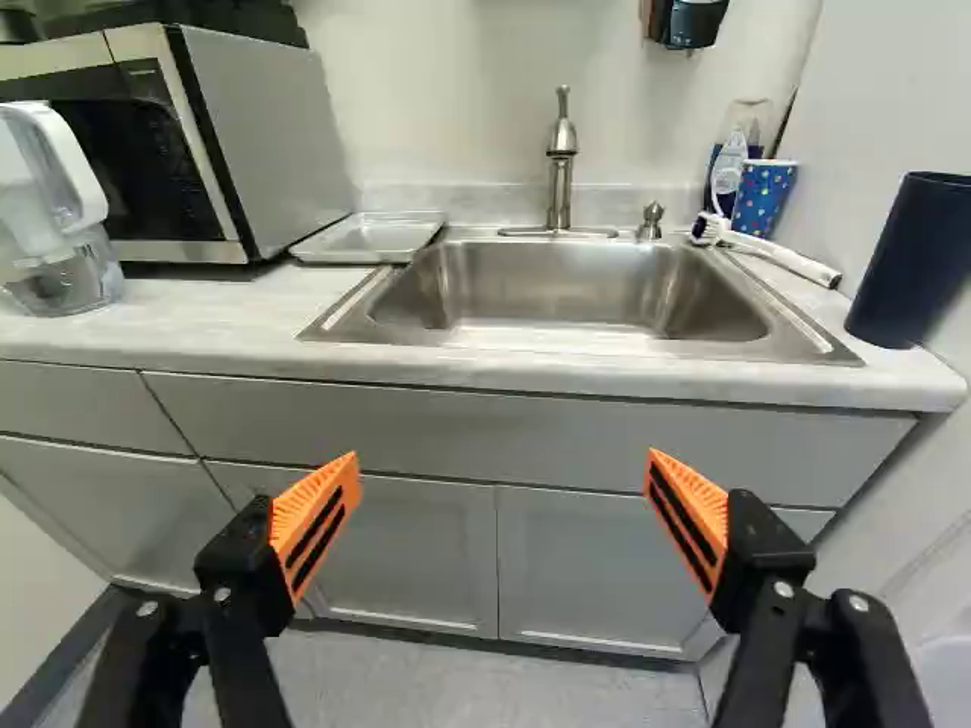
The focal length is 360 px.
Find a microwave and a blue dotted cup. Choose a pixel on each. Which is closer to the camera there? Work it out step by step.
Microwave: pixel (204, 128), depth ≈ 46.8 cm
Blue dotted cup: pixel (766, 185), depth ≈ 63.1 cm
Comparison: 46.8 < 63.1
Closer: microwave
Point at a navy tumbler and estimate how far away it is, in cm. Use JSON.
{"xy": [898, 299], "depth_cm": 36.7}
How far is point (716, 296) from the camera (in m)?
0.60
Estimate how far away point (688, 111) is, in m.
0.73
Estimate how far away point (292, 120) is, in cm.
64.8
